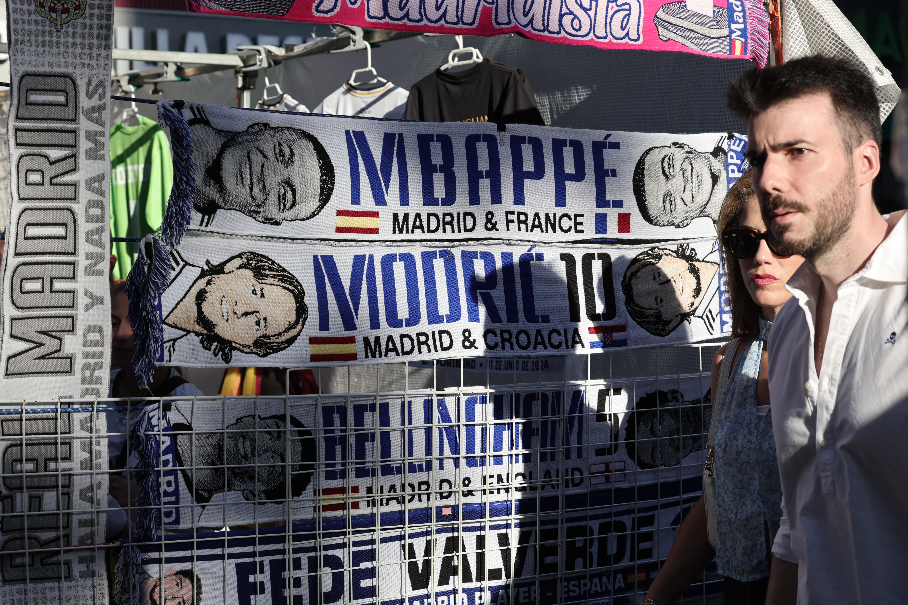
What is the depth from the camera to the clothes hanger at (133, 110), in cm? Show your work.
Edge pixels: (130, 84), (129, 126)
True size across the view ≈ 26.5 cm
Apparent size = sqrt((130 - 129)^2 + (126 - 84)^2) = 42 px
Focal length ≈ 730 px
Distance from the camera = focal length * true size / apparent size = 730 * 26.5 / 42 = 460.6 cm
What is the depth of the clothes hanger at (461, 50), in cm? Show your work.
Edge pixels: (440, 68), (483, 57)
True size across the view ≈ 19.2 cm
Apparent size = sqrt((483 - 440)^2 + (68 - 57)^2) = 44 px
Distance from the camera = focal length * true size / apparent size = 730 * 19.2 / 44 = 318.5 cm
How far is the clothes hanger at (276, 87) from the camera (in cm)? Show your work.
Edge pixels: (266, 76), (266, 107)
True size across the view ≈ 17.2 cm
Apparent size = 107 - 76 = 31 px
Distance from the camera = focal length * true size / apparent size = 730 * 17.2 / 31 = 405.0 cm
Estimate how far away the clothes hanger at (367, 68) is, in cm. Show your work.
Edge pixels: (363, 40), (384, 82)
True size across the view ≈ 23.2 cm
Apparent size = sqrt((384 - 363)^2 + (82 - 40)^2) = 47 px
Distance from the camera = focal length * true size / apparent size = 730 * 23.2 / 47 = 360.3 cm
